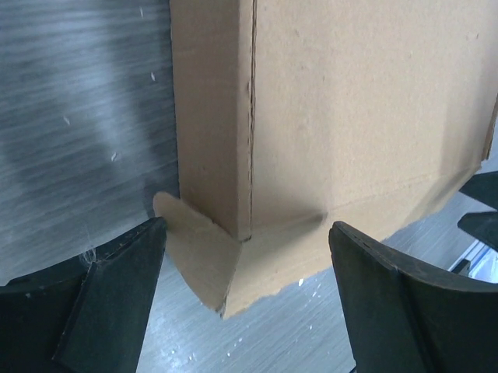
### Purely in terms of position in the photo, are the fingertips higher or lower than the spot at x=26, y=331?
The fingertips are higher in the photo.

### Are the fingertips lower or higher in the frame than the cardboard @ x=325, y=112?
In the frame, the fingertips appear lower than the cardboard @ x=325, y=112.

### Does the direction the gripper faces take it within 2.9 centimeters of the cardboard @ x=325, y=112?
No

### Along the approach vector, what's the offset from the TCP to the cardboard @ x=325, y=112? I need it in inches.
Close to 1.0 inches.

